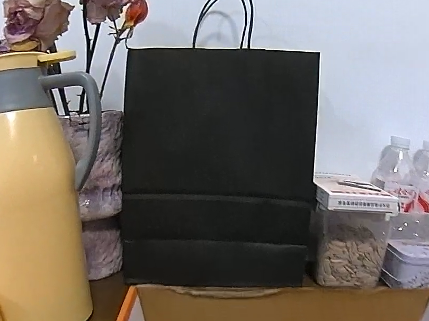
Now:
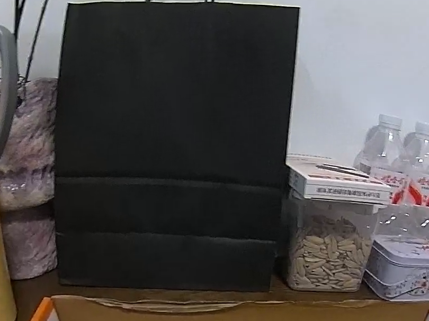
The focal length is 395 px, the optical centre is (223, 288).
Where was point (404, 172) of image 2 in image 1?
[413, 185]
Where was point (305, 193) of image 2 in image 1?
[328, 206]
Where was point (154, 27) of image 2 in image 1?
[202, 70]
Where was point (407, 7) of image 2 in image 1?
[412, 38]
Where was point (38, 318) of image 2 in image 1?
[128, 301]
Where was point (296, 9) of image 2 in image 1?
[317, 54]
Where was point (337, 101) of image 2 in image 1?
[354, 125]
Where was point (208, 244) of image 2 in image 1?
[251, 248]
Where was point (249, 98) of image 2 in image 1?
[281, 129]
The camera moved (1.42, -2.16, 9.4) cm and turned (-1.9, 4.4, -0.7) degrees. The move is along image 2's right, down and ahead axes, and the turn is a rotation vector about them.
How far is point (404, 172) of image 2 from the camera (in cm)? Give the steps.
In image 1: (413, 185)
Lens distortion: too large to triangulate
Estimated depth ≈ 48.9 cm
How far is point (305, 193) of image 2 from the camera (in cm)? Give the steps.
In image 1: (328, 206)
Lens distortion: too large to triangulate
Estimated depth ≈ 36.8 cm
